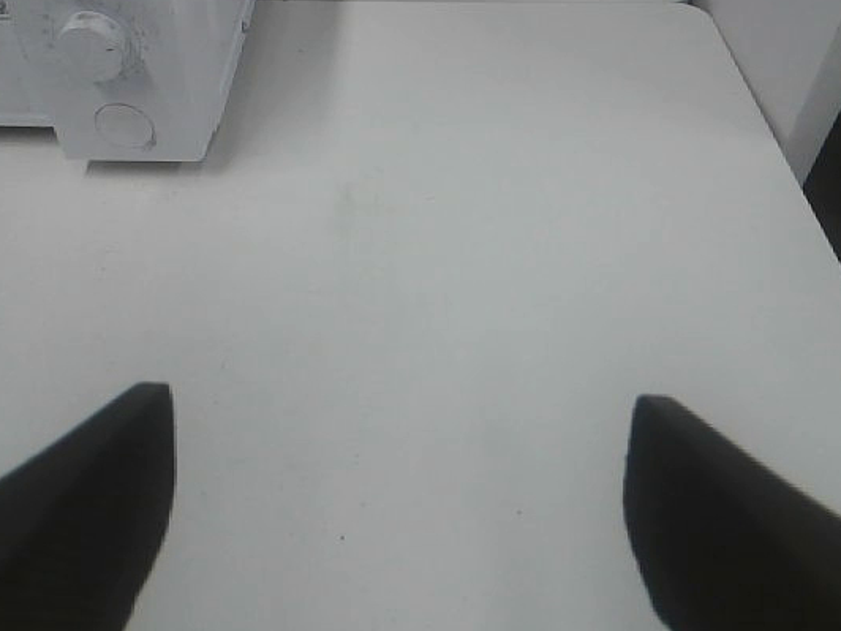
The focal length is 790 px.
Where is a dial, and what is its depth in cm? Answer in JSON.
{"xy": [95, 45], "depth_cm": 44.2}
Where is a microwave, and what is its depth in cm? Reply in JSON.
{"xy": [87, 10], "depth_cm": 44.2}
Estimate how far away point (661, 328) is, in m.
0.445
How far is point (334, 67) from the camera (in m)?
0.621
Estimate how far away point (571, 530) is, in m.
0.363
